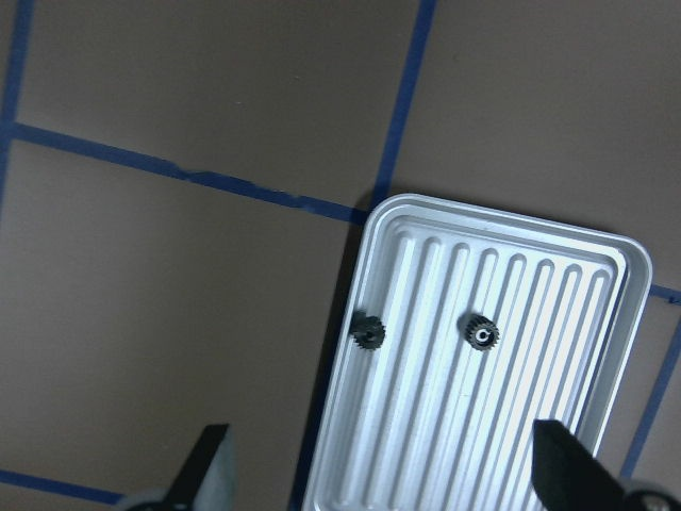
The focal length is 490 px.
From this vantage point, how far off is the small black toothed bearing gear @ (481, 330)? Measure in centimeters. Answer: About 33.9 centimeters.
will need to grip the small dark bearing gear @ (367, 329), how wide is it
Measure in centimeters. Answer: About 2.3 centimeters.
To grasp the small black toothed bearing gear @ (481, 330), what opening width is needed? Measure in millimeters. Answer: About 22 millimeters.
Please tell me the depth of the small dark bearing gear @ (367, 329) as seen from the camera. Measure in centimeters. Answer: About 33.2 centimeters.
